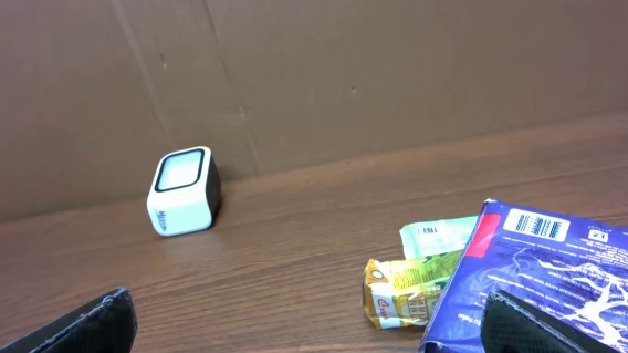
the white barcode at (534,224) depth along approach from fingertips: 0.117 m
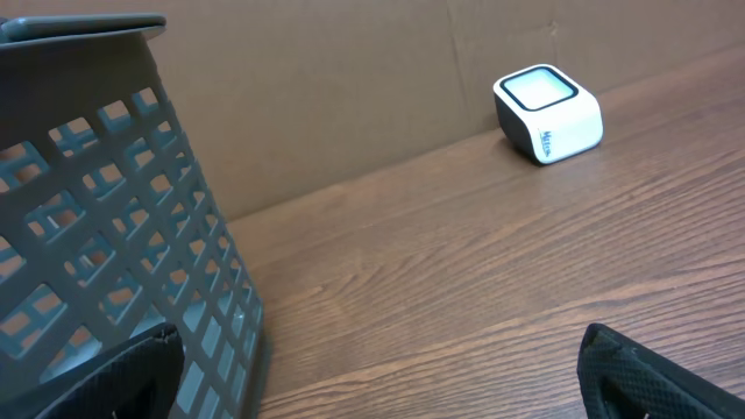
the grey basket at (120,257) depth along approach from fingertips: 0.078 m
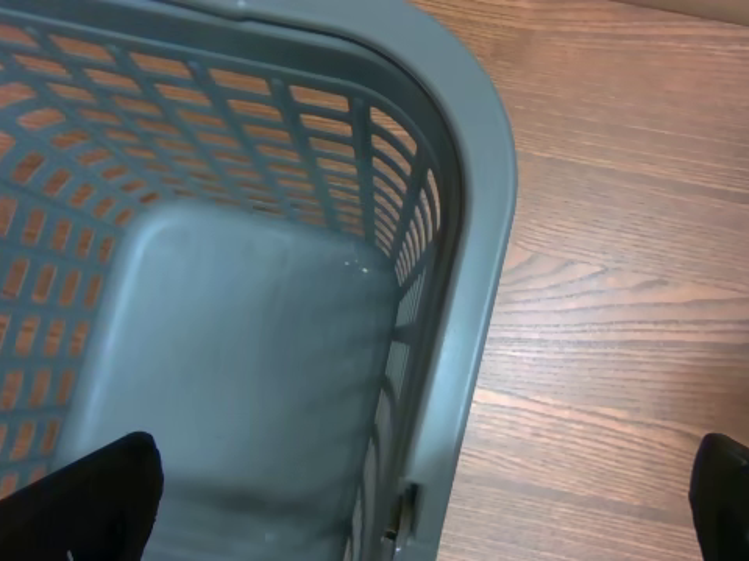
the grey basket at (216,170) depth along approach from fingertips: 0.258 m
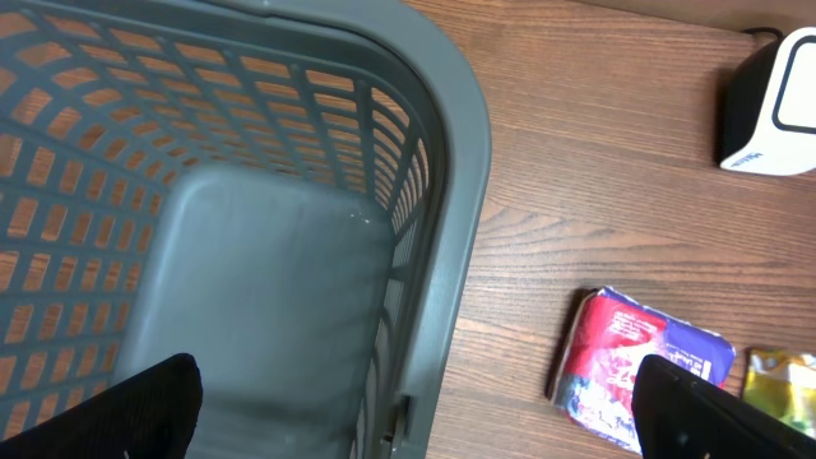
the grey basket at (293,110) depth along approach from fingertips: 0.193 m
